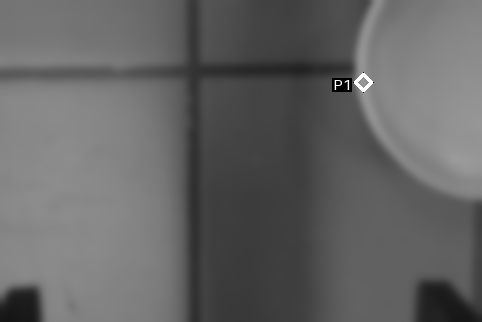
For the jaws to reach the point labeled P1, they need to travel 5.1 in right, 0.7 in up and 12.6 in forward.
